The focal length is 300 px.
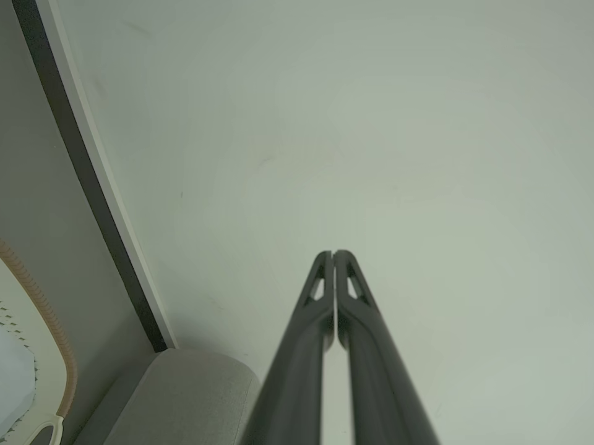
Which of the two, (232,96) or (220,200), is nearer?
(232,96)

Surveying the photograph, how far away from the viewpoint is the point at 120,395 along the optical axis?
2.104 ft

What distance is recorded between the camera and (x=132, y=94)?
549mm

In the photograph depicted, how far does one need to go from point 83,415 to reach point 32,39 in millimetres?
702

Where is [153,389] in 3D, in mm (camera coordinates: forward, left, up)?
(632, 296, -347)

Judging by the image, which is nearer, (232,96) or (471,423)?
(232,96)

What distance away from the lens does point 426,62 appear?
462mm

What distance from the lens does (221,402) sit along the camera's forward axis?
0.612 metres

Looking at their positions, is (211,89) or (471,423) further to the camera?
(471,423)

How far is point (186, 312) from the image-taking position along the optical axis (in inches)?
31.01

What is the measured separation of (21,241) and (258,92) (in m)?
0.460

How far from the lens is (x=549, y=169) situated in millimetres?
501

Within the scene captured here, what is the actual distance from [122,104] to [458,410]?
1169 millimetres

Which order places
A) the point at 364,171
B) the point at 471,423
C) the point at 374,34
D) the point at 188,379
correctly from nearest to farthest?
the point at 374,34
the point at 364,171
the point at 188,379
the point at 471,423

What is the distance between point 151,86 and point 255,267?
0.397 meters

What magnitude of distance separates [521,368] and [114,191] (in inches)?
42.69

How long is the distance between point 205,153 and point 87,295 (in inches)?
15.47

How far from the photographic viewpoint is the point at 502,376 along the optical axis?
2.492ft

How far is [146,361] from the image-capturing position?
0.726 m

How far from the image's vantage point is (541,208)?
53.4cm

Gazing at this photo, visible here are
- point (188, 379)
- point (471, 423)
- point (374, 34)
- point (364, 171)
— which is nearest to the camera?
point (374, 34)

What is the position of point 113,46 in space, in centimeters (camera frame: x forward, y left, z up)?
(51.5, 29.5, 28.4)

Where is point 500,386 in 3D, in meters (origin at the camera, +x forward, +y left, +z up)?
(0.782, -0.584, -0.474)
